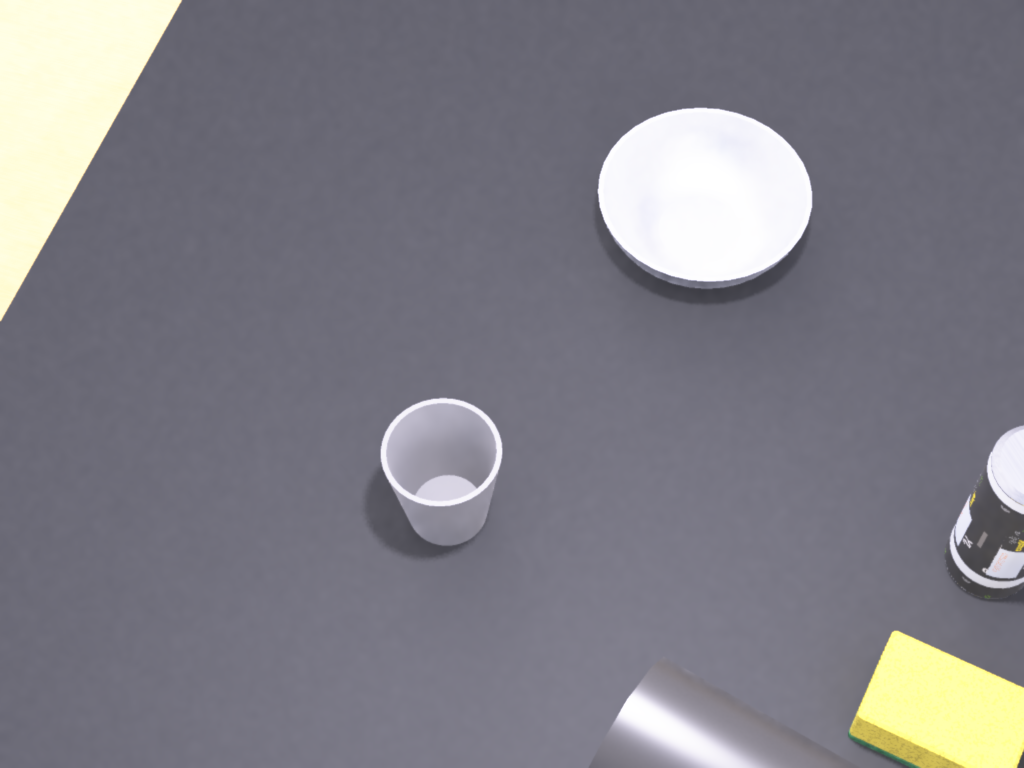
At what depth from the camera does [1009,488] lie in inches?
36.59

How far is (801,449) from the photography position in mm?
1092

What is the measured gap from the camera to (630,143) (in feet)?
3.822

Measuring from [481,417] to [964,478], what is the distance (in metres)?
0.315

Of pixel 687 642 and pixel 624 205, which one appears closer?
pixel 687 642

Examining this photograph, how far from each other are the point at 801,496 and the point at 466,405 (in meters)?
0.226

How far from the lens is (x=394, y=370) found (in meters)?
1.126

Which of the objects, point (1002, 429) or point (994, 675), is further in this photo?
point (1002, 429)

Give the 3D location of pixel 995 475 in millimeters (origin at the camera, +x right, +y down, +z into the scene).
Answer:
(267, 50, 935)

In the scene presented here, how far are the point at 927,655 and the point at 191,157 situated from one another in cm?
61.5

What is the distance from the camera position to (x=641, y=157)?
1177 mm

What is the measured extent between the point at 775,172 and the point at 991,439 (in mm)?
234

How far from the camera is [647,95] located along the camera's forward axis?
123.8cm

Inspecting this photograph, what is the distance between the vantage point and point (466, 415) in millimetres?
1026

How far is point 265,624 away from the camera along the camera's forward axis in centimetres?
103.8

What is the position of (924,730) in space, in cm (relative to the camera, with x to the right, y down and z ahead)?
(23.3, 19.6, 95.7)
